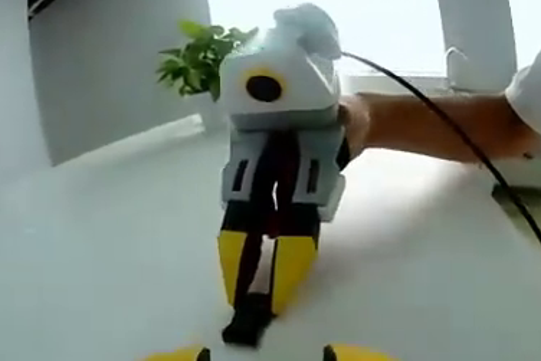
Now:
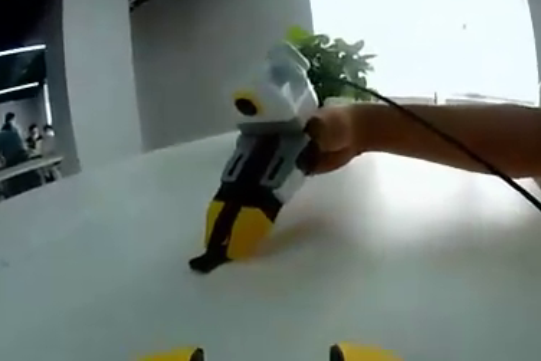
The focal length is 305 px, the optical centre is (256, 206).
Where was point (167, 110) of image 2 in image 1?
[70, 120]
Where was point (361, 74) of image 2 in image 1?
hidden
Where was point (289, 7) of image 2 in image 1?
[187, 2]
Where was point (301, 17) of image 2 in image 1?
[198, 11]
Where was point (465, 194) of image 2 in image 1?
[375, 173]
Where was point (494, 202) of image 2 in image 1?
[407, 176]
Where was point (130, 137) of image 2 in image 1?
[36, 154]
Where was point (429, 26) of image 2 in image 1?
[330, 8]
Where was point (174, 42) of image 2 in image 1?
[73, 49]
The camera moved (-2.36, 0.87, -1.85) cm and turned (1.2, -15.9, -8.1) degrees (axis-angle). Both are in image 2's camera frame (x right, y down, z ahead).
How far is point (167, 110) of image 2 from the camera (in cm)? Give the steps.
Match in image 1: (70, 120)
Lens distortion: too large to triangulate
Estimated depth ≈ 283.6 cm
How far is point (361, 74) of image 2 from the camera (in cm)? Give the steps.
Match in image 1: hidden, so can't triangulate
Estimated depth ≈ 81.5 cm
